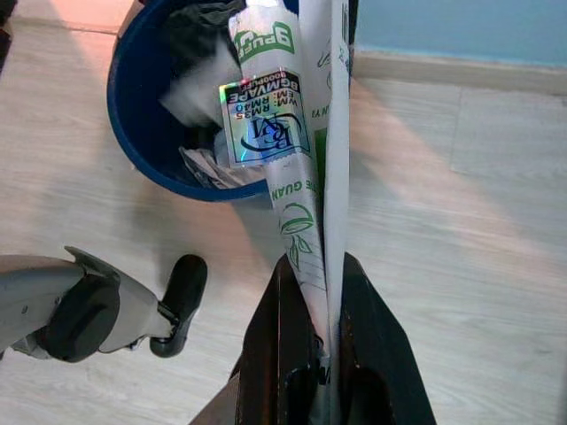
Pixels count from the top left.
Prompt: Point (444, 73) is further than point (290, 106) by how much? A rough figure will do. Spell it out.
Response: Twenty-three inches

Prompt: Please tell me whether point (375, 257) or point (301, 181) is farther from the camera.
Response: Point (375, 257)

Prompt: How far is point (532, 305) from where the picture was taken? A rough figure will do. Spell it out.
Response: Twenty-four inches

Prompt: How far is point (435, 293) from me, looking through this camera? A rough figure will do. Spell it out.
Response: Twenty-five inches

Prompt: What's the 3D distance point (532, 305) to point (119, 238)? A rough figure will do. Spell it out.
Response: Thirty inches

